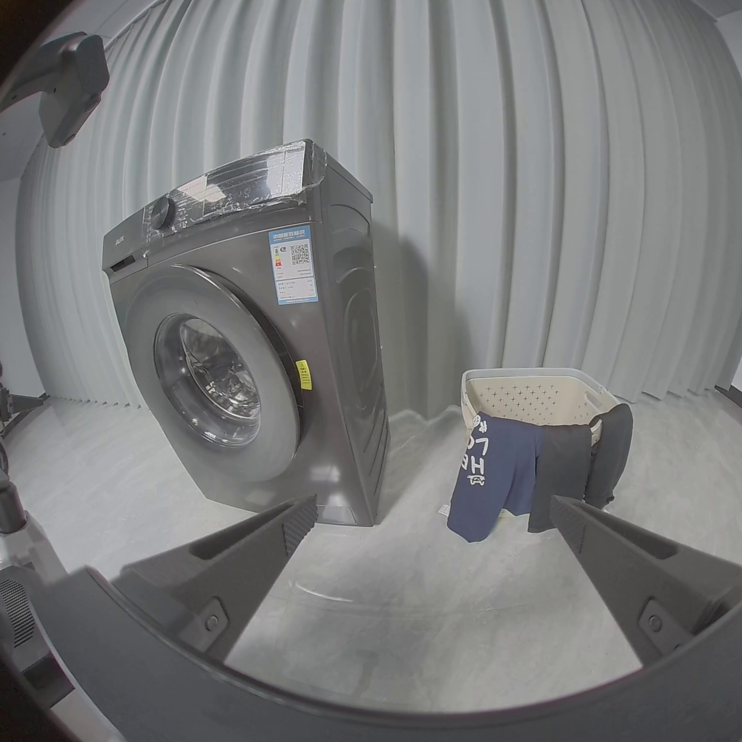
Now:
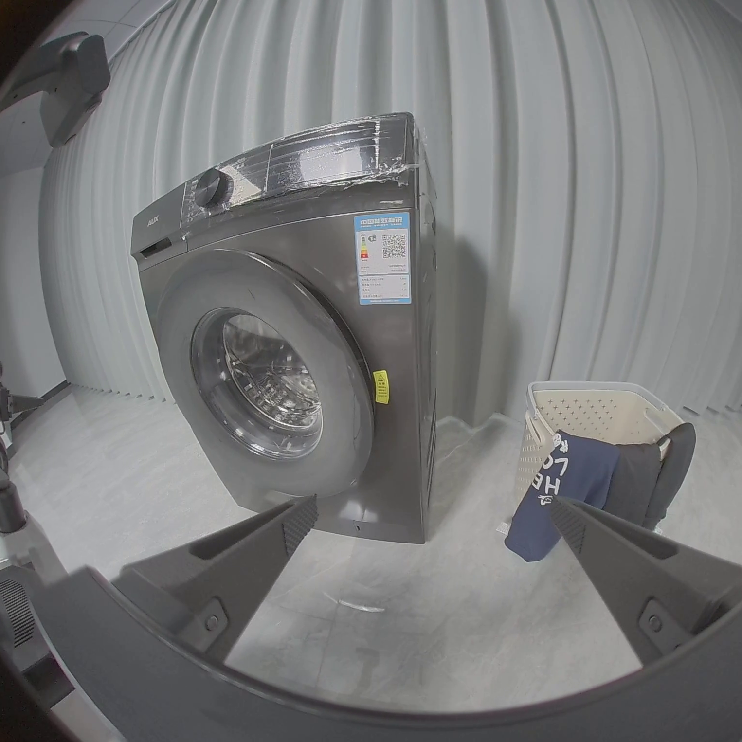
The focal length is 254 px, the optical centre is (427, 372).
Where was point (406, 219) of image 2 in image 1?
[307, 231]
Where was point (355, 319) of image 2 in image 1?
[276, 318]
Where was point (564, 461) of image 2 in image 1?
[485, 441]
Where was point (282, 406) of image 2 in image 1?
[235, 400]
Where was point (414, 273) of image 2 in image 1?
[320, 275]
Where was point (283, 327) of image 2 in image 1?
[223, 328]
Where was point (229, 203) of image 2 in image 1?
[177, 226]
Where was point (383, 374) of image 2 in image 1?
[304, 363]
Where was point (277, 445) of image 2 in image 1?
[226, 433]
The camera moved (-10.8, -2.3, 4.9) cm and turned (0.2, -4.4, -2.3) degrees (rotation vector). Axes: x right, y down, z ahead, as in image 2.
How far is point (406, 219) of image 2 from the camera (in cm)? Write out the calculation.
In image 1: (307, 231)
Lens distortion: too large to triangulate
Estimated depth ≈ 26.6 cm
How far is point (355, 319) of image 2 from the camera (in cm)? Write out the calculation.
In image 1: (276, 318)
Lens distortion: too large to triangulate
Estimated depth ≈ 32.6 cm
